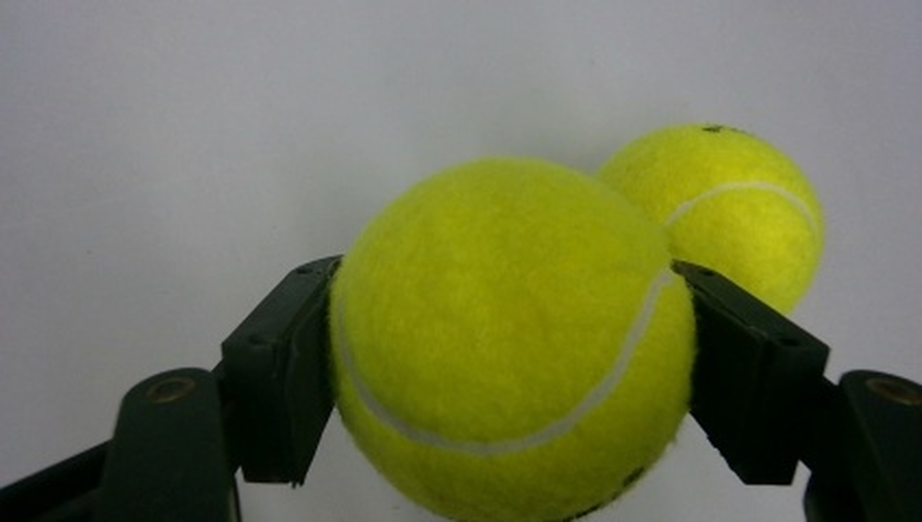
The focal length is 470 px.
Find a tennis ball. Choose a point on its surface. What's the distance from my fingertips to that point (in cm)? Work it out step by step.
Where the fingertips would meet: pixel (497, 288), depth ≈ 11.2 cm
Tennis ball: pixel (514, 320), depth ≈ 6.8 cm
Forward = object depth - fingertip depth = 6.8 - 11.2 = -4.4 cm
Right of the fingertips ≈ -0.1 cm
Down from the fingertips ≈ 0.2 cm
Straight-line distance = √(forward² + right² + down²) = √((-4.4)² + (-0.1)² + 0.2²) = 4.4 cm
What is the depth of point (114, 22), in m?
0.149
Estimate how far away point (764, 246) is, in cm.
11.3
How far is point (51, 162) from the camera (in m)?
0.143
